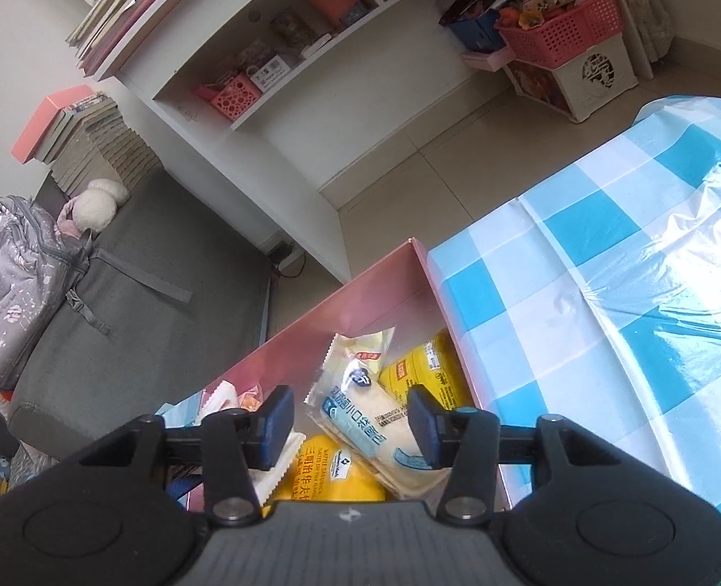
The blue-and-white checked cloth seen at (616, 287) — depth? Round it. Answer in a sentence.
It's 0.20 m away.
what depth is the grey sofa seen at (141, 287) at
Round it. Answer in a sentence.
The grey sofa seen at (141, 287) sits about 0.70 m away.
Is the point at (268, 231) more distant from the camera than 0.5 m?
Yes.
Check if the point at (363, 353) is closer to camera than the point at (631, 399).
No.
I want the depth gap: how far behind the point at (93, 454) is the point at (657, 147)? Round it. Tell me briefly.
About 0.16 m further away.
